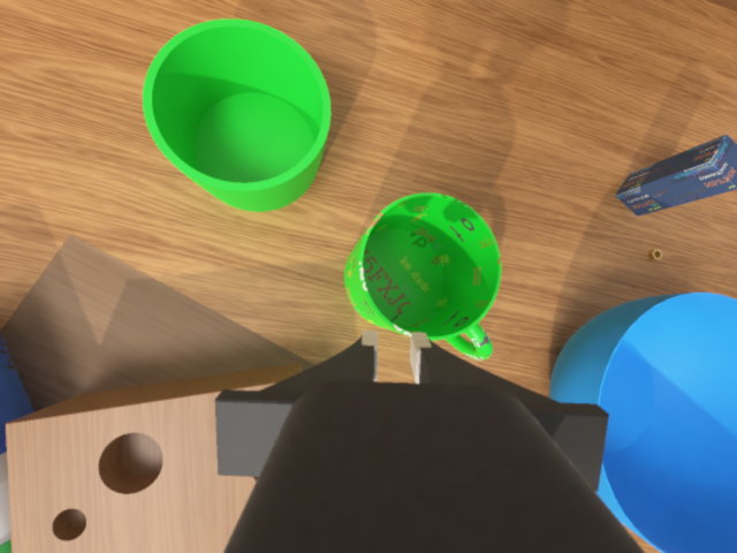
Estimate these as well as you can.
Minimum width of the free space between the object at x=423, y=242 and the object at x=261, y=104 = 5.3 cm
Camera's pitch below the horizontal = 79 deg
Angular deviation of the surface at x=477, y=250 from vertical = 0 deg
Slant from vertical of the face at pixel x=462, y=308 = 0 deg
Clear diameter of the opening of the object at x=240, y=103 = 9.9 cm
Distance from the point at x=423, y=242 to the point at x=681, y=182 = 21.0 cm
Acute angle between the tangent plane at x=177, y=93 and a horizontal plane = 86 deg
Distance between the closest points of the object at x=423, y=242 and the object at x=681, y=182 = 18.8 cm
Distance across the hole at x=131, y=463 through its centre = 3.2 cm
